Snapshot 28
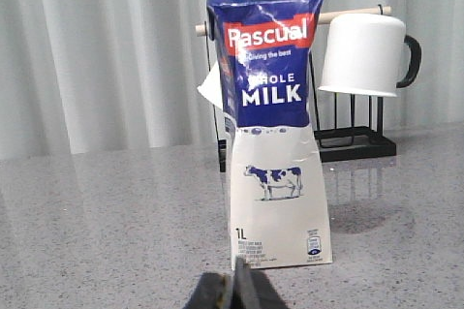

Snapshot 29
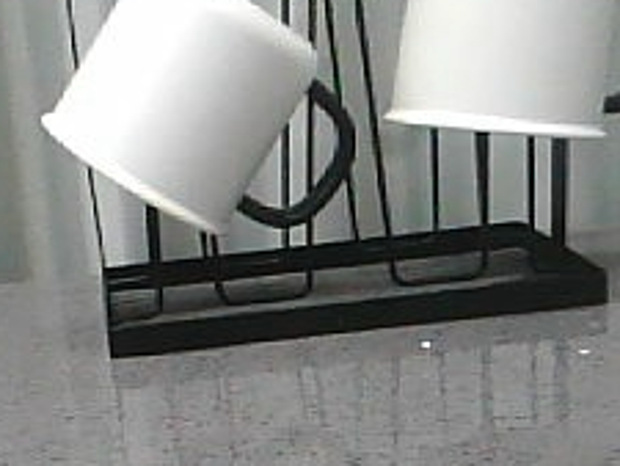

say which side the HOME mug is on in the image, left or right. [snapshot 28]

right

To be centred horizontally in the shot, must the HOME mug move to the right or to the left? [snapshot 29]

right

